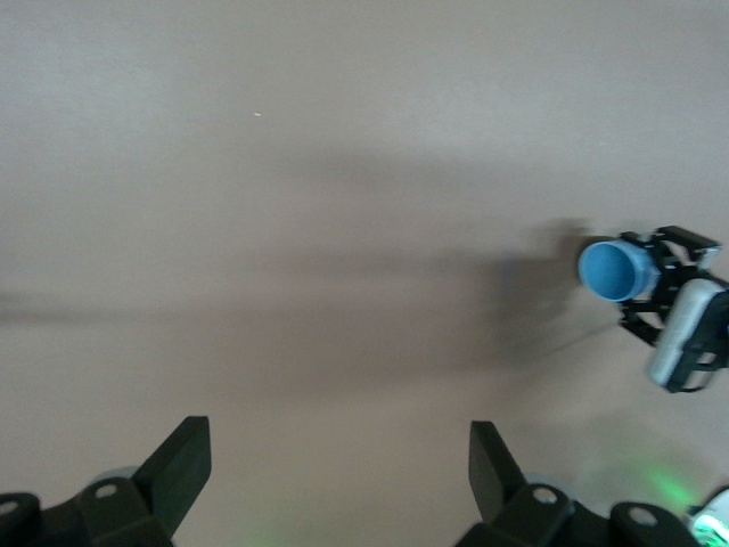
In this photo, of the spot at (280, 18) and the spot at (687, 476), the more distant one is the spot at (687, 476).
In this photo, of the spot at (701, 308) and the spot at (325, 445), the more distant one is the spot at (325, 445).
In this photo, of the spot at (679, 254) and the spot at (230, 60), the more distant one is the spot at (679, 254).
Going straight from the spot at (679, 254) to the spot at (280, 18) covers 58.9 cm.
